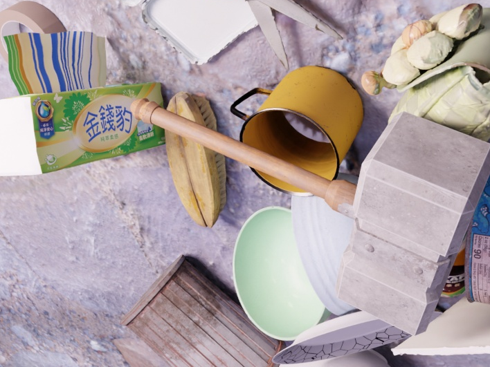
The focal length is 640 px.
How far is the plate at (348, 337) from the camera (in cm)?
68.2
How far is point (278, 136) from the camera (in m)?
0.59
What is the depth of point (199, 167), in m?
0.74
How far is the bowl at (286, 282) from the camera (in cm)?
74.5
